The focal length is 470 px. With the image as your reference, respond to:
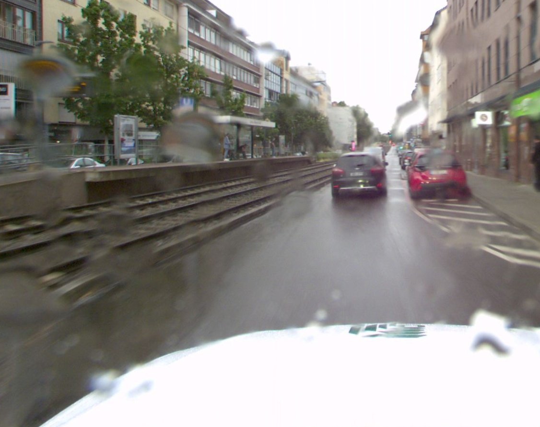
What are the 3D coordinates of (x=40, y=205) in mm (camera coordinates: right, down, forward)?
(-6273, -389, 15367)

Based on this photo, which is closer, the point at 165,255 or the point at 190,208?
the point at 165,255

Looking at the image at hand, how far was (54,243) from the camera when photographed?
9.80 meters

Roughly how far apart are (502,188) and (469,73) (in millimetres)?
15003

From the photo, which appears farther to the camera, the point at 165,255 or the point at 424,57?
the point at 424,57

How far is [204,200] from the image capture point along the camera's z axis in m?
17.0

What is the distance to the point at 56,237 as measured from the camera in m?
10.8

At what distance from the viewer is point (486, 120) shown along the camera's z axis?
19.8m

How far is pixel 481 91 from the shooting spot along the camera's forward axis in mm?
22377

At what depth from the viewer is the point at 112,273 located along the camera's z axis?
649 cm

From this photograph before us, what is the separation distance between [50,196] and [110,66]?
19881 millimetres

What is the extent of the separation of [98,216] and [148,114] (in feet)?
95.6

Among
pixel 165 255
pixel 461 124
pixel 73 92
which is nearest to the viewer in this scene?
pixel 165 255

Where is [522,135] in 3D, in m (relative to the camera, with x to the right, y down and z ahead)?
(9.01, -2.67, 14.92)

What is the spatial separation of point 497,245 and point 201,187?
56.7 feet

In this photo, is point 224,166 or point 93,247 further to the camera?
point 224,166

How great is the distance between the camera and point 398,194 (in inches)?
625

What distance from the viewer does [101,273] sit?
7476mm

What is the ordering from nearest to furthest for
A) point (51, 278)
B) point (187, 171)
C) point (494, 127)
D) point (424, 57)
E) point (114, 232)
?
point (51, 278) → point (114, 232) → point (494, 127) → point (187, 171) → point (424, 57)

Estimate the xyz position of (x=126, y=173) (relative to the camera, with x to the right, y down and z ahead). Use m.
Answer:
(-4.90, -1.55, 18.55)

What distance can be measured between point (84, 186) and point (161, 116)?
23.6 meters

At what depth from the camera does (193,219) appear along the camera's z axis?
12.8 meters

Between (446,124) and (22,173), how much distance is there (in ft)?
98.2
